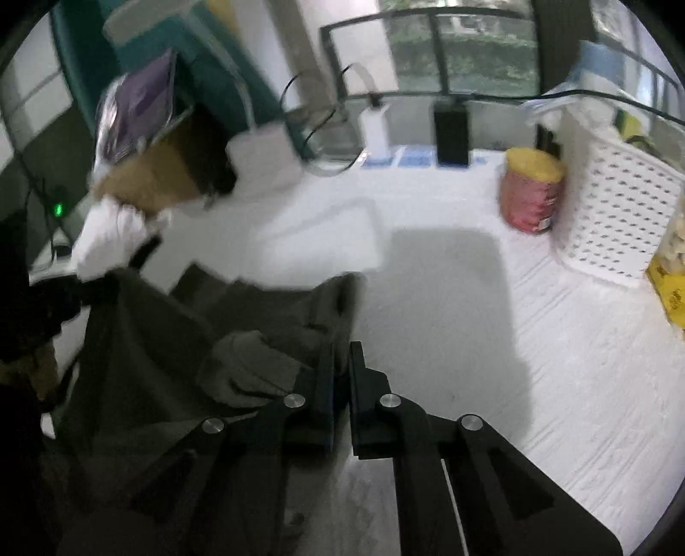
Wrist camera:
Camera-to-spot at pixel [245, 398] range? Give it in metres.
Maybe 0.147 metres.

Camera-to-spot at pixel [159, 255] range? Give it in metres.
Maybe 0.308 metres.

Camera-to-spot at pixel [390, 504] range? Give it in metres.
Maybe 0.096 metres.

Camera-to-spot at pixel [267, 323] range? Give it in metres.
Maybe 0.190 metres.

